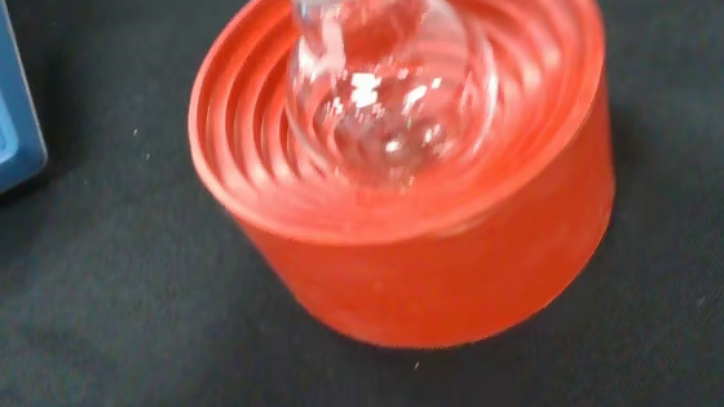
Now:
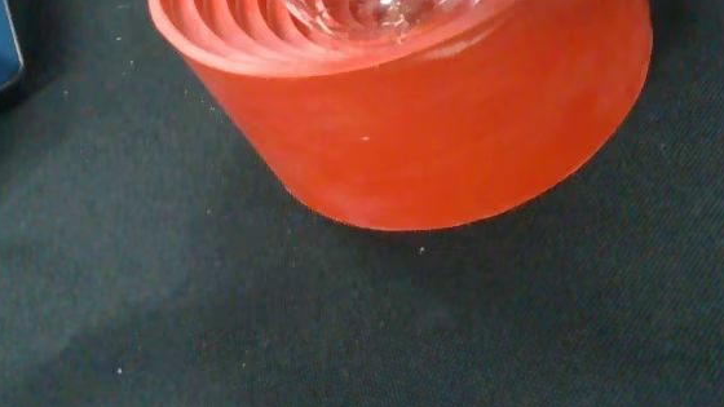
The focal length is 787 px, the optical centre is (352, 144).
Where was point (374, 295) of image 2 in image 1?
[374, 406]
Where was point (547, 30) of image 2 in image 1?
[532, 210]
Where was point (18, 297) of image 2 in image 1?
[48, 385]
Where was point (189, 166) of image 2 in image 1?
[205, 267]
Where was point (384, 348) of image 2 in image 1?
out of view
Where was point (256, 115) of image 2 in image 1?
[283, 258]
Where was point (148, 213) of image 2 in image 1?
[168, 311]
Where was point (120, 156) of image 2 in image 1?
[140, 252]
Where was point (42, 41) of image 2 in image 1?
[60, 127]
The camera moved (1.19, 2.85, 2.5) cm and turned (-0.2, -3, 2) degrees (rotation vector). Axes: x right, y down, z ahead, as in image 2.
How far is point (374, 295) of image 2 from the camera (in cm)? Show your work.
Match in image 1: (374, 406)
Lens distortion: small
Corrected for the turn = (374, 406) rotated by (0.2, 3, -2) degrees = (424, 402)
Shift in y = 402 - 295 = 107 px
Pixels from centre = 402 - 144 = 258 px
Depth = (focal length * move down - pixels from centre * move ahead) / shift = (787 * 2.85 - 258 * 2.5) / 107 = (2242.95 - 645) / 107 = 1597.95 / 107 = 14.9 cm
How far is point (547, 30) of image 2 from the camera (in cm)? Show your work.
Match in image 1: (532, 210)
Lens distortion: small
Corrected for the turn = (532, 210) rotated by (0.2, 3, -2) degrees = (578, 201)
Shift in y = 201 - 30 = 171 px
Pixels from centre = 201 - 144 = 57 px
Depth = (focal length * move down - pixels from centre * move ahead) / shift = (787 * 2.85 - 57 * 2.5) / 171 = (2242.95 - 142.5) / 171 = 2100.45 / 171 = 12.3 cm
